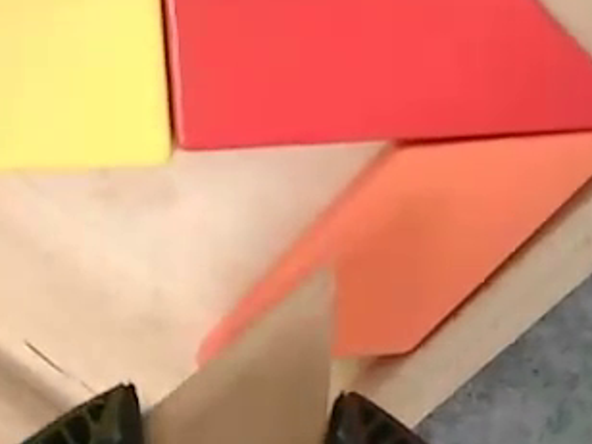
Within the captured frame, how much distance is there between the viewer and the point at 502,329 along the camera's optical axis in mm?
152

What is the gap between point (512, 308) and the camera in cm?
15.1

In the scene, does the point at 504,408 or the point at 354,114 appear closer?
the point at 354,114

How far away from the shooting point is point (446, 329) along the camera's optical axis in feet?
0.497

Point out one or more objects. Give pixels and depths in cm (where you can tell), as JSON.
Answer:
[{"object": "yellow triangle", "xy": [6, 33], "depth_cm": 12.4}, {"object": "tan triangle", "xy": [256, 418]}]

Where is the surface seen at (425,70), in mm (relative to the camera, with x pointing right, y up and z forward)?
(19, 22, 132)

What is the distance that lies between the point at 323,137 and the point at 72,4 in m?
0.041

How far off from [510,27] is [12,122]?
74 mm

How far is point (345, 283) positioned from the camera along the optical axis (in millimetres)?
145

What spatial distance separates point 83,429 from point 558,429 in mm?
100

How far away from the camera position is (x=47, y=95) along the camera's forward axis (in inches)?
5.00

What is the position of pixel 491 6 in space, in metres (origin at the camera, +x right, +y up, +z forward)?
(0.027, 0.030, 0.130)

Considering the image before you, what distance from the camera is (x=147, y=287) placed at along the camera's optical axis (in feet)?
0.484

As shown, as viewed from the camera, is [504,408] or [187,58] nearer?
[187,58]

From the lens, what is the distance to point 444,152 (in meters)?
0.138

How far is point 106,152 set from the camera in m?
0.130

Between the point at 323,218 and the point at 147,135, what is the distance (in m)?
0.033
